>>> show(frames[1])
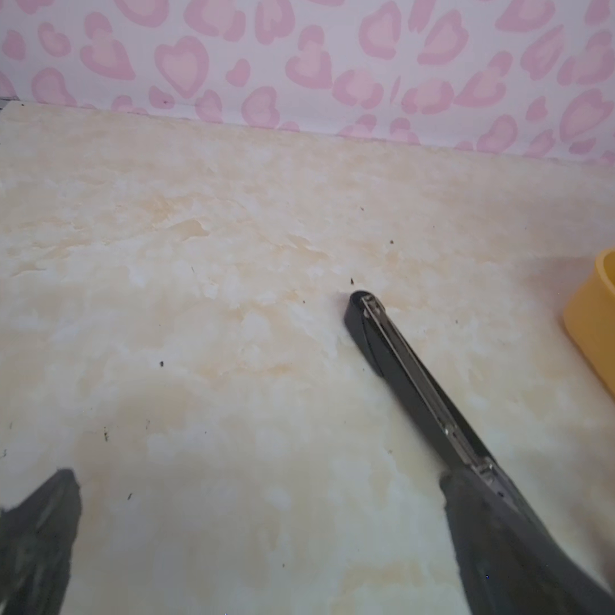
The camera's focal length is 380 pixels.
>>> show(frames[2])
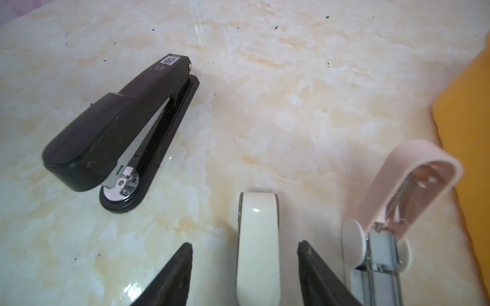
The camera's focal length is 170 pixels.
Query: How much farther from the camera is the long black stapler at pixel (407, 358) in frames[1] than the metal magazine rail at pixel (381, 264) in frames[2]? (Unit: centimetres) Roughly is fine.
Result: 18
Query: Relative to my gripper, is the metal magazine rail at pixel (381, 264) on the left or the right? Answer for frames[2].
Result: right
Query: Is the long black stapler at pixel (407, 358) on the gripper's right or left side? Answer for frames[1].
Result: right
